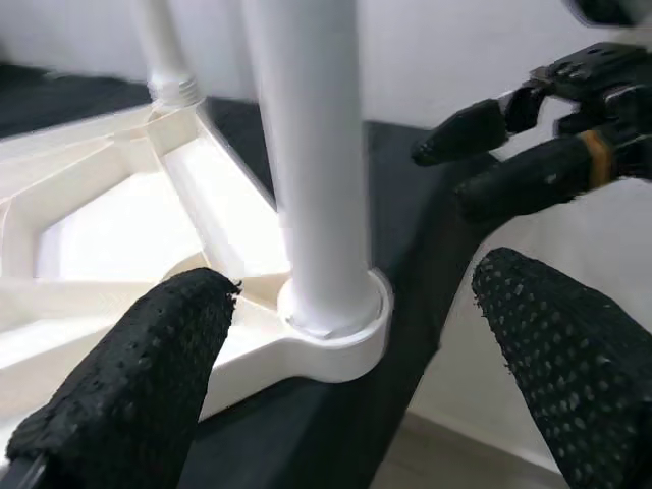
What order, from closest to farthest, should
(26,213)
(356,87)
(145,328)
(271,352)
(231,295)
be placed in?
1. (145,328)
2. (231,295)
3. (356,87)
4. (271,352)
5. (26,213)

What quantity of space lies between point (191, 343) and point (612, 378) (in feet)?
0.224

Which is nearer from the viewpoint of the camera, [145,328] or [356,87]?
[145,328]

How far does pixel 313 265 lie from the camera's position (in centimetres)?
21.0

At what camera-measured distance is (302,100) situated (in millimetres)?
162

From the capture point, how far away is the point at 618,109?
176mm

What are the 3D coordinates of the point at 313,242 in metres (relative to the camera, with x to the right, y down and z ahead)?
(-0.008, 0.000, 0.201)

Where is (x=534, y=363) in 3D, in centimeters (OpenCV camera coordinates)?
(3.9, 2.3, 7.8)

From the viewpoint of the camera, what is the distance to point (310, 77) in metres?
0.157

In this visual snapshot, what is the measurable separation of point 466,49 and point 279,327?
346mm

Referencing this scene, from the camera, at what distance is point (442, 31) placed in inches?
16.68

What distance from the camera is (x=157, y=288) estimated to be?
0.272ft

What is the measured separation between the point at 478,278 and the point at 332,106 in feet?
0.315

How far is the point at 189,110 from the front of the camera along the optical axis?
48.0cm

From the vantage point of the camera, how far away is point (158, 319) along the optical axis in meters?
0.071

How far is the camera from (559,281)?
8.0 centimetres

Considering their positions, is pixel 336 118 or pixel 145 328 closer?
pixel 145 328

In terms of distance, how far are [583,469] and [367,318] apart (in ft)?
0.573

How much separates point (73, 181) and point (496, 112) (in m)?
0.362

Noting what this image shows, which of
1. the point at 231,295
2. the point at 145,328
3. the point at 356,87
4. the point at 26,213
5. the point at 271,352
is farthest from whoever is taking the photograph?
the point at 26,213

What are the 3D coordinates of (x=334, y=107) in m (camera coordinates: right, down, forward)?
(0.002, -0.054, 0.166)

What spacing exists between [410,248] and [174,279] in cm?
25.1
